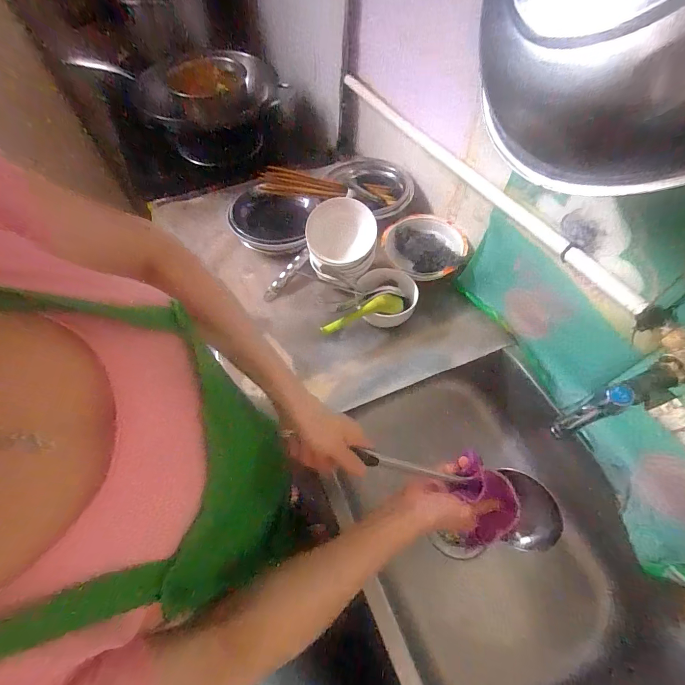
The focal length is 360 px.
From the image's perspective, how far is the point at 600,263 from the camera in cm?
43.2

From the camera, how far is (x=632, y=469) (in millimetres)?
476

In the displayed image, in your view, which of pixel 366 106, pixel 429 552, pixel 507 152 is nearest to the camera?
pixel 507 152

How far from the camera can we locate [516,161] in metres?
0.309

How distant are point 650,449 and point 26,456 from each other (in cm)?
62.1

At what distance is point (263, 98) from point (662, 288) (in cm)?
90.7

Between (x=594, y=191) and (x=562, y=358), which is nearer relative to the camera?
(x=594, y=191)

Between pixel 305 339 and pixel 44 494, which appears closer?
pixel 44 494

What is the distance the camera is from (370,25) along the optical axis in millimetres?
659

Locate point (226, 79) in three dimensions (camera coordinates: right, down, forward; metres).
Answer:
(-0.281, -0.640, 0.867)

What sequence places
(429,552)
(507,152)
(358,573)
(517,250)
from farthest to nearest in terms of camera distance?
(429,552) > (517,250) > (358,573) > (507,152)

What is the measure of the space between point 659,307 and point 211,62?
3.301ft

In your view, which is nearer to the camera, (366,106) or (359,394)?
(359,394)

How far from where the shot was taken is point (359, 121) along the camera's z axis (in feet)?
2.630

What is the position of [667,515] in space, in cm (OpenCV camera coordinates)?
(41.0, 21.8, 45.0)

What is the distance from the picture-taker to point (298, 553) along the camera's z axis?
1.192ft

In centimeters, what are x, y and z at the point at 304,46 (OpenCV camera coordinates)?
(-8.0, -61.9, 74.6)

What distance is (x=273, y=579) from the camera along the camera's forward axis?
34.4cm

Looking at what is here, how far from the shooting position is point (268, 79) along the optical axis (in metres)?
0.836

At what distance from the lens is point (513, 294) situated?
57.3 cm

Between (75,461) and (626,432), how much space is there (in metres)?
0.591

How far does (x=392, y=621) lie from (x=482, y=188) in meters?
0.600

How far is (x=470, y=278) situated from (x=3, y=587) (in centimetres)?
65.7
